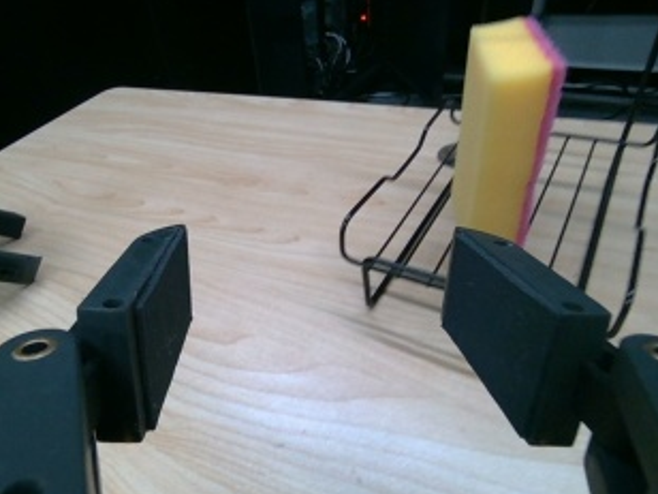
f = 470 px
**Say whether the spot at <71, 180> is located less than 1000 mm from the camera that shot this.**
Yes.

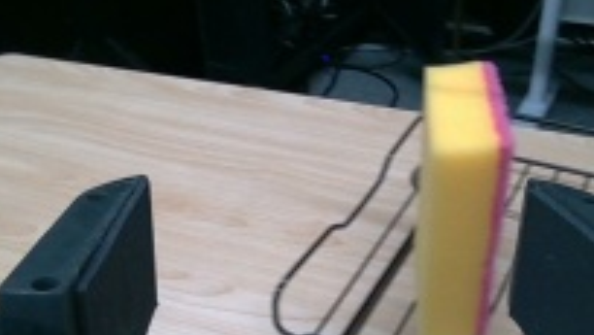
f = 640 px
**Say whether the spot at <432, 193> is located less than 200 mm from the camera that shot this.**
No.

